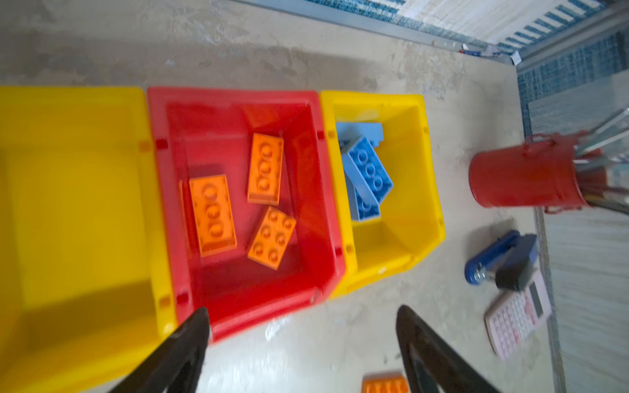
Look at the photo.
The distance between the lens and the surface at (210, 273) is 8.2in.
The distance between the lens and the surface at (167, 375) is 2.4in.
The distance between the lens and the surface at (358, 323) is 10.6in.
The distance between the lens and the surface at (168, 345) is 2.7in.
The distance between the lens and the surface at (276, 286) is 8.4in.
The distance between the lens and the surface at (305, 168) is 7.9in.
